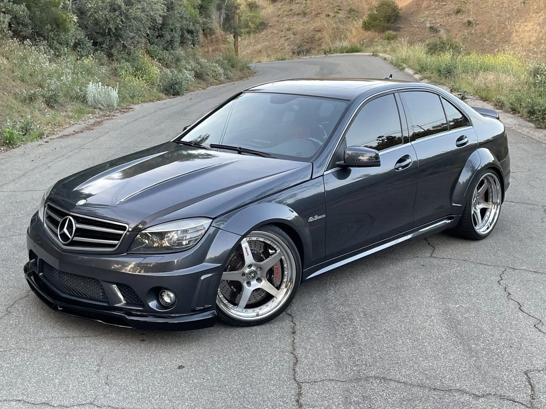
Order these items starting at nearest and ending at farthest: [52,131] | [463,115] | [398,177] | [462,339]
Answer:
[462,339], [398,177], [463,115], [52,131]

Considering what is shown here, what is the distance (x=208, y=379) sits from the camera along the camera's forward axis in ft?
11.3

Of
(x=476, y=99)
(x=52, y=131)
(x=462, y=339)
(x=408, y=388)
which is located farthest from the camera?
(x=476, y=99)

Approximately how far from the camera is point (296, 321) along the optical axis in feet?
13.9

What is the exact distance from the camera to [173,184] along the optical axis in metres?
4.15

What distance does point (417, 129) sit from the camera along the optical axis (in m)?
5.27

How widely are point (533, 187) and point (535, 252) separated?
262cm

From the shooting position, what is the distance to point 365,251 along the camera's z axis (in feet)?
16.0

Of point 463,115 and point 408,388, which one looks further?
point 463,115

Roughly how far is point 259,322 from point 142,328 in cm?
84

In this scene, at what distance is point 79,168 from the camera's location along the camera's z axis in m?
9.16

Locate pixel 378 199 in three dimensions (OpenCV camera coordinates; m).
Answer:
(0.86, -0.04, 4.77)

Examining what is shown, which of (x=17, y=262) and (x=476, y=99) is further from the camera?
(x=476, y=99)

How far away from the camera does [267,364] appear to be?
11.9 ft

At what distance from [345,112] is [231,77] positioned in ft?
88.3

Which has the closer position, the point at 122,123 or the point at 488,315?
the point at 488,315

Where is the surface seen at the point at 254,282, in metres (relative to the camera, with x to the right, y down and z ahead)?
(-0.13, 0.54, 4.06)

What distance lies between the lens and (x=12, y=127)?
39.4 ft

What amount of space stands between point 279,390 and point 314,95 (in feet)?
8.79

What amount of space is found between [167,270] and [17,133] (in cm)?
923

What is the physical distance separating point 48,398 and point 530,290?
3.69m

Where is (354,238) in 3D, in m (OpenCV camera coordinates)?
(0.64, 0.27, 4.68)

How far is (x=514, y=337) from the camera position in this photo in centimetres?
401
